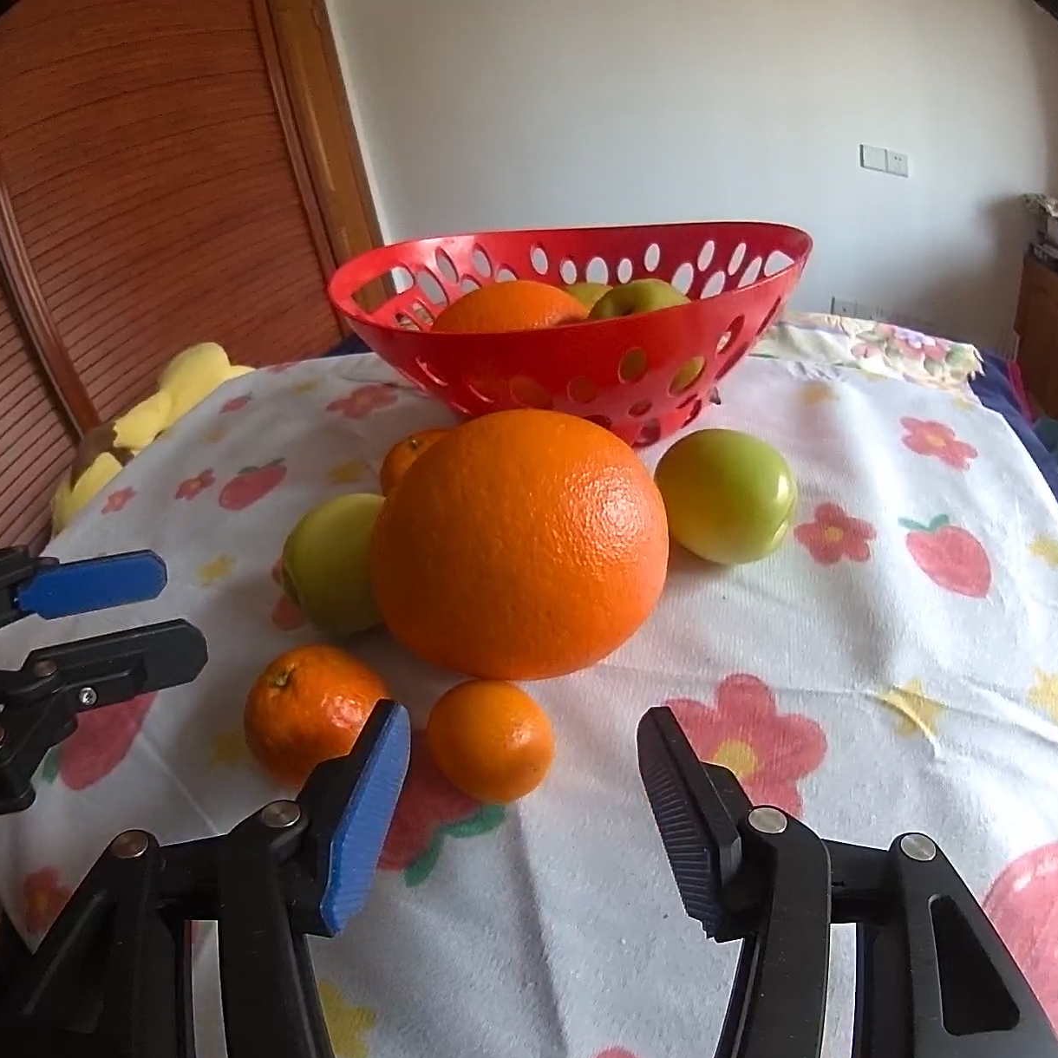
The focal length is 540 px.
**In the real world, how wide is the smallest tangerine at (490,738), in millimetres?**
about 32mm

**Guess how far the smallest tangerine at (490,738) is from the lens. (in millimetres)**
about 132mm

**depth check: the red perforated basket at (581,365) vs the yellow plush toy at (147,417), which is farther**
the yellow plush toy

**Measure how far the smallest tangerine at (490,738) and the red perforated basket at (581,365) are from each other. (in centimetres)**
about 12.7cm

